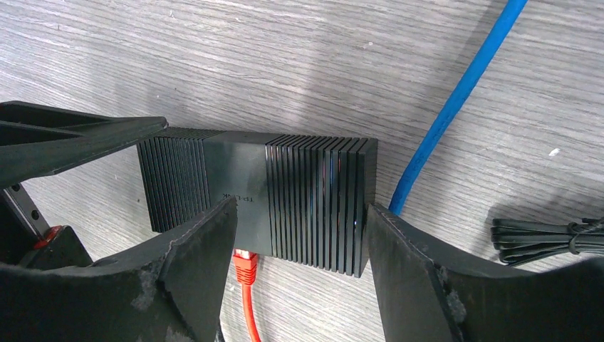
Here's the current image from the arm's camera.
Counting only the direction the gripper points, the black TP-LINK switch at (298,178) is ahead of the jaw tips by 0.01 metres.
